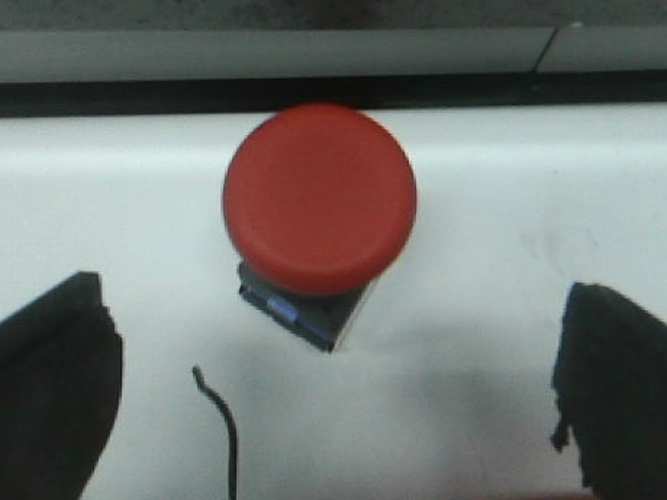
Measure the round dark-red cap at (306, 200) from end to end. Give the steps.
Physical span ≈ 3.7 cm
Endpoints: (224, 200), (415, 200)
Span in pixels = 415 - 224 = 191 px
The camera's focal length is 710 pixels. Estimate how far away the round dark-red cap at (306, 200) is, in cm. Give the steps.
Distance = focal length × physical span / span in pixels = 710 × 3.7 / 191 = 13.8 cm
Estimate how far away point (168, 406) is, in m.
0.19
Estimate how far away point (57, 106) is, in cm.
22.7
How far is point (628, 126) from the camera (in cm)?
22.8
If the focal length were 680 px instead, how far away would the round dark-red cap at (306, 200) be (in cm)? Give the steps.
Distance = focal length × physical span / span in pixels = 680 × 3.7 / 191 = 13.2 cm
